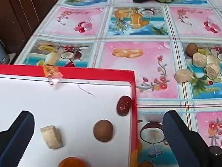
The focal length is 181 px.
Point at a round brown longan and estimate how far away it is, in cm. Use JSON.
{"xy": [103, 130], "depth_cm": 19.1}
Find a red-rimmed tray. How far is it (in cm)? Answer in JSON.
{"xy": [130, 77], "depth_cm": 24.6}
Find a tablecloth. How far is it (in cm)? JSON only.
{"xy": [202, 18], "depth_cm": 36.2}
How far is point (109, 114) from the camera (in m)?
0.226
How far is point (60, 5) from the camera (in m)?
0.477
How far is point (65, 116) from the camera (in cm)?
22.9
